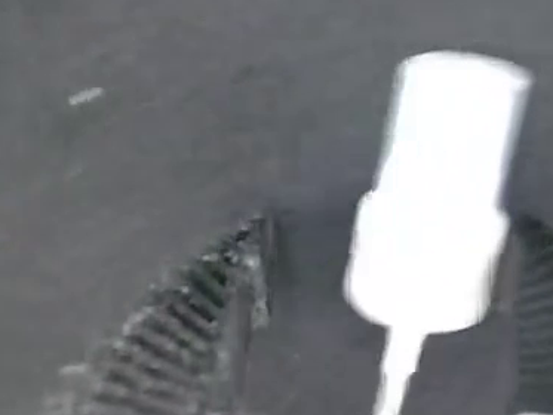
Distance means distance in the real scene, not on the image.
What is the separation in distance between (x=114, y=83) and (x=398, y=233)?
0.053m

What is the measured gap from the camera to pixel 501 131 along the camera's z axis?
0.366ft

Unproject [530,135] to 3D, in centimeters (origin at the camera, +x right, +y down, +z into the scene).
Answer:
(4.4, -1.2, 11.3)

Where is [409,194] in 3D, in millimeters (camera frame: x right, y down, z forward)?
(23, -2, 116)

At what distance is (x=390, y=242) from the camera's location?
117 mm

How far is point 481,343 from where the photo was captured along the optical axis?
0.137 meters

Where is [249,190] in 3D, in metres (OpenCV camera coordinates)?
(-0.005, -0.003, 0.120)

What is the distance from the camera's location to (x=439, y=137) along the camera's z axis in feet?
0.366

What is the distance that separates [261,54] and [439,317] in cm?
5.3

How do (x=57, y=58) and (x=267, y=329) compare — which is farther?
(x=267, y=329)

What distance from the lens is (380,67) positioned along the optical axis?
0.107 m

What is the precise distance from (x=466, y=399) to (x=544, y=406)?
0.062 m

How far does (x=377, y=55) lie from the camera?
10.6cm

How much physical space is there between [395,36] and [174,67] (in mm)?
36

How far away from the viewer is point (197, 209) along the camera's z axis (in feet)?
0.399

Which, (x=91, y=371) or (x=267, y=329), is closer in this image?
(x=91, y=371)

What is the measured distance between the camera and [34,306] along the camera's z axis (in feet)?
0.430

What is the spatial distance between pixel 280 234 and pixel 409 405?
0.051m

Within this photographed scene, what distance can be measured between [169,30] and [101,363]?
0.050 metres

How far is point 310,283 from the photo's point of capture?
130mm

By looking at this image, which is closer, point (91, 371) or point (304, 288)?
point (91, 371)
